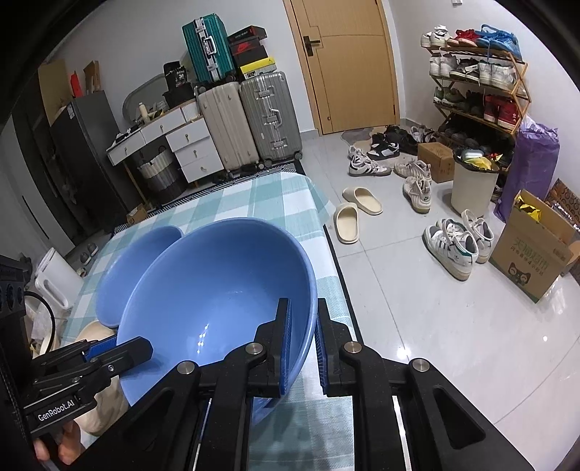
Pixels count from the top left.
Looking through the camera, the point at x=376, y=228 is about 1.10 m away.
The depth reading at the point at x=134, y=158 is 1.72 m.
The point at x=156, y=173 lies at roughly 1.73 m from the camera.
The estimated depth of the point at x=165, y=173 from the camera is 1.79 m.
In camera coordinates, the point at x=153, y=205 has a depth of 2.03 m.
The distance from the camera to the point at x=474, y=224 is 0.77 m.
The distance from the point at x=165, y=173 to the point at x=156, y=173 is 0.10 m.
